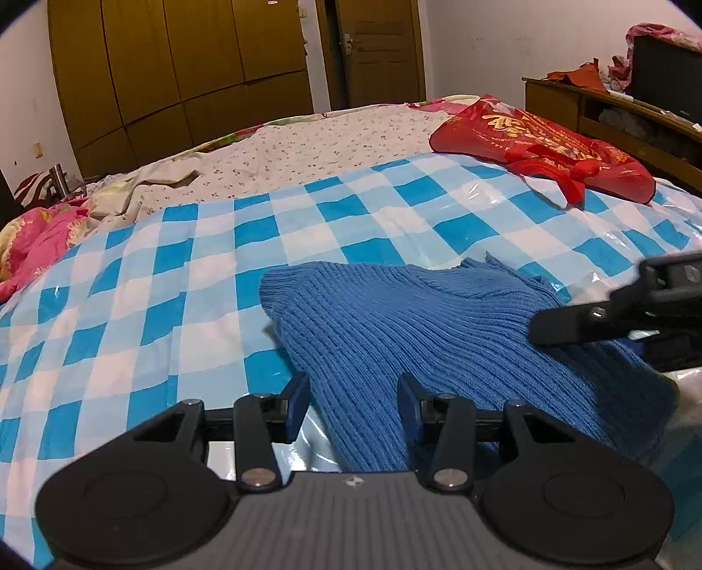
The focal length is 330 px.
Subtracting the depth of the checked plastic sheet @ column 132, row 298 from that of the point at column 188, row 156 gives sixteen inches.
Of the blue sweater @ column 417, row 333 and the point at column 564, row 213, the one with the larger depth is the point at column 564, row 213.
The point at column 176, row 318 sits eleven inches from the camera.
From where the picture was taken, the point at column 320, row 259 is about thirteen inches away.
In this image, the point at column 158, row 121 is behind the point at column 210, row 355 by roughly fifty-three inches.
From the look of it, the point at column 413, row 91 is ninety-nine inches from the camera.
